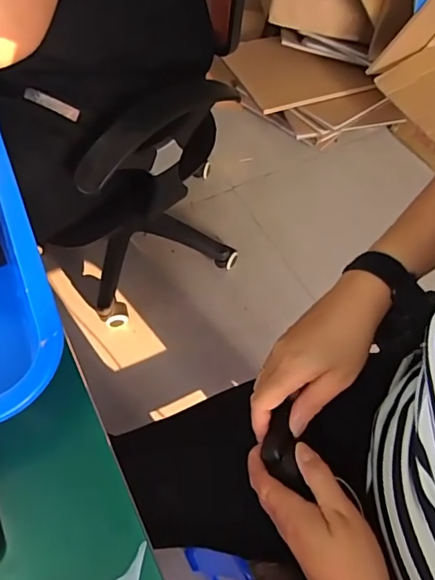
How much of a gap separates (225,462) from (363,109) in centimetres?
112.4

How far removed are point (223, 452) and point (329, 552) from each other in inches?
9.10

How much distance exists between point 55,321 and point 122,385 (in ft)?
2.874

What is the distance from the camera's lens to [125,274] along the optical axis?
3.991 feet

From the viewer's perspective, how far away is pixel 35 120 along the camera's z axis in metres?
0.677

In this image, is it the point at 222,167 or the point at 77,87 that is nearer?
the point at 77,87

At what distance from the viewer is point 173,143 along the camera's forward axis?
2.438 feet

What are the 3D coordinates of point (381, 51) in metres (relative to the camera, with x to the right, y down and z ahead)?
(0.426, -0.626, 1.286)

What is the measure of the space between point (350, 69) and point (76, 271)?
0.951 m

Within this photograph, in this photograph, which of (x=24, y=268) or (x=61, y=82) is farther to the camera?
(x=61, y=82)

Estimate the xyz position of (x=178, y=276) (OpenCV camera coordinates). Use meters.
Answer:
(-0.104, -0.036, 1.251)

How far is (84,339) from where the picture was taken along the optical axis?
114.0 cm

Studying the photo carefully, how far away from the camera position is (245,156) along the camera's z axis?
1.435 meters

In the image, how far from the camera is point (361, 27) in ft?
4.488

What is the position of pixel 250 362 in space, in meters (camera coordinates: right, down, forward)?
(0.074, 0.169, 1.161)

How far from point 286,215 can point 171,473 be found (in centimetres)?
95.2

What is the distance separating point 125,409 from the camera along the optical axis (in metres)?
1.115

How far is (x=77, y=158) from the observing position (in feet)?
2.301

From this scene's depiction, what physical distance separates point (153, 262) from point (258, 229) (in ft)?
1.014

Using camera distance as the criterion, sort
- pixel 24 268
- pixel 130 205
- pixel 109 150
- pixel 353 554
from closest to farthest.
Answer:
pixel 24 268
pixel 353 554
pixel 109 150
pixel 130 205

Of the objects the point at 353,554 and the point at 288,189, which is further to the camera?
the point at 288,189

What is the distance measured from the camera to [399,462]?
0.375m

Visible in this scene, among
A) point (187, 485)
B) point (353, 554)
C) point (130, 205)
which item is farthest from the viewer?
point (130, 205)
